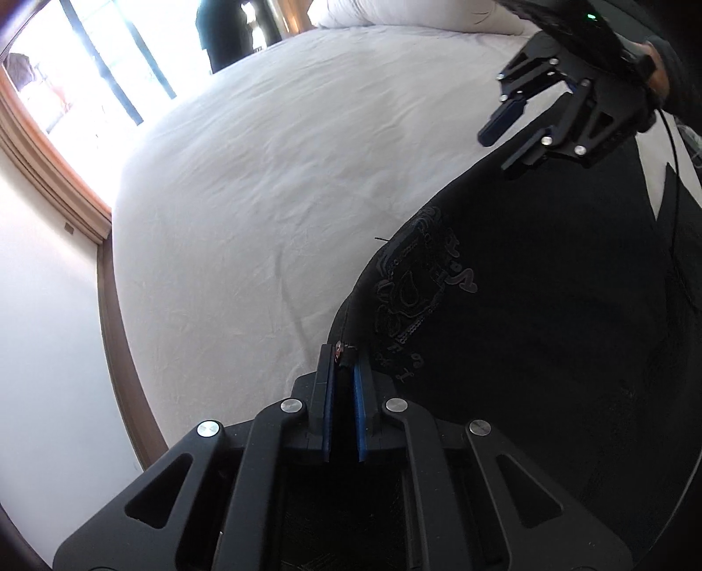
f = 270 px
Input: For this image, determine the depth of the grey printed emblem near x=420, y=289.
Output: 0.16 metres.
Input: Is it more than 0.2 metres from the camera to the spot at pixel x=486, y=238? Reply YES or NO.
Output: NO.
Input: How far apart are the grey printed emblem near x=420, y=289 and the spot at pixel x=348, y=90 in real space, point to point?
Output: 0.38 metres.
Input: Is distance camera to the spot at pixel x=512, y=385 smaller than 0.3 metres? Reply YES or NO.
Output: YES.
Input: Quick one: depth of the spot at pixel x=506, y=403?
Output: 0.14 metres.
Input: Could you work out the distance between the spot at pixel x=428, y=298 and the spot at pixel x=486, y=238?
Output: 0.06 metres.
